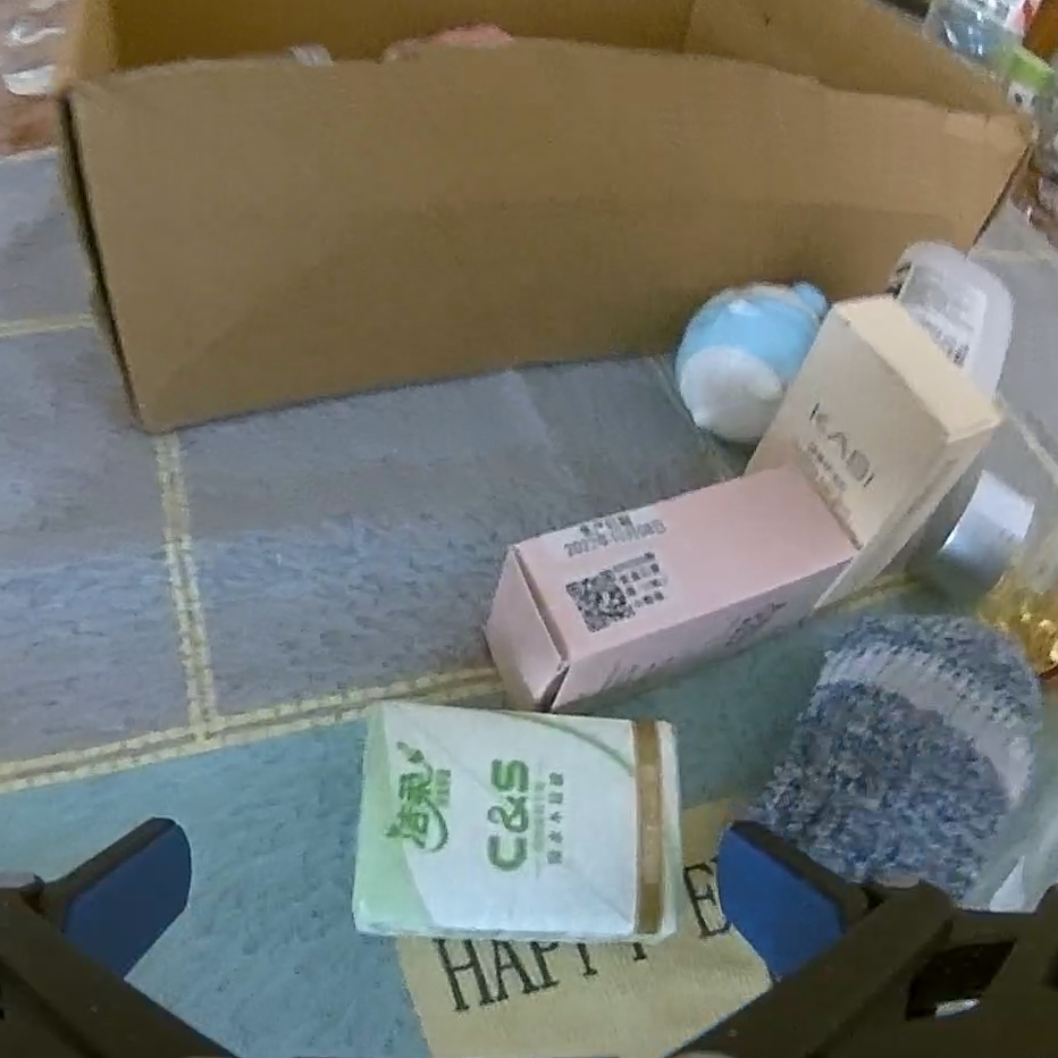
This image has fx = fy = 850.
<question>Quick check: the green-white tissue pack wider than 3 centimeters? Yes or no?</question>
<answer>yes</answer>
<question>Order the open cardboard box and the blue-white plush by distance to the camera: which is closest?</question>
<answer>the open cardboard box</answer>
<question>How long would a straight line from the green-white tissue pack at (515, 837) to the cream carton at (874, 433) be, in cm?</question>
<answer>11.1 centimeters</answer>
<question>Please compute the straight-line distance between the pink carton at (662, 599) and the blue knitted sock roll at (906, 753). [cm]</question>
<answer>5.9 centimeters</answer>
